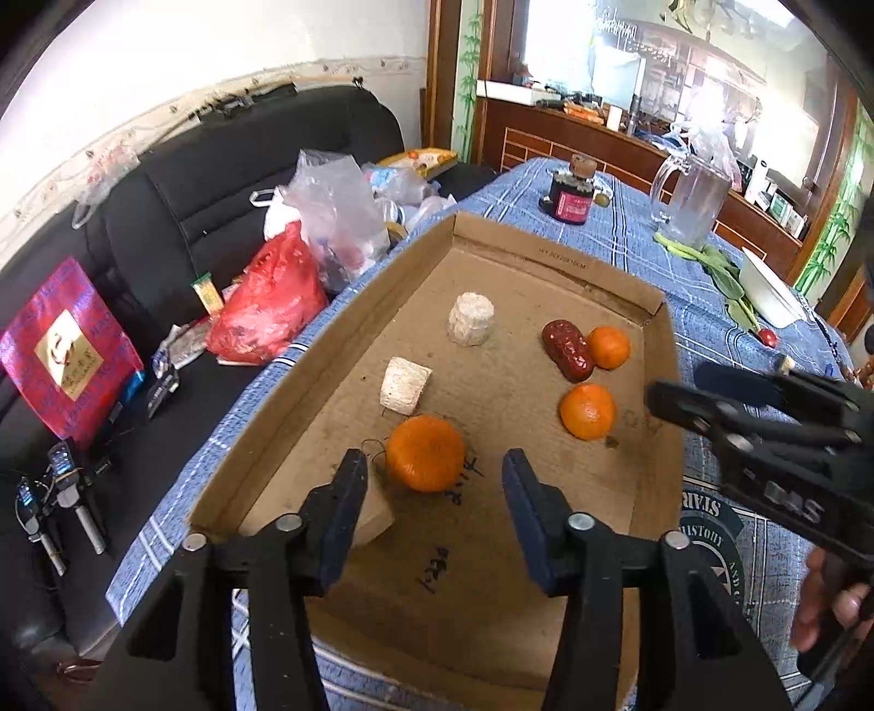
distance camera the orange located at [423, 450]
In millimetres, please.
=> 142 mm
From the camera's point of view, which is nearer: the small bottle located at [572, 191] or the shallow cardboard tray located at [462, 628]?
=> The shallow cardboard tray
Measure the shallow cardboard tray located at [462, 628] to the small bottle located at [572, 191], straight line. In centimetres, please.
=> 43.2 cm
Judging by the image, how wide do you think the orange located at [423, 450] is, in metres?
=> 0.035 m
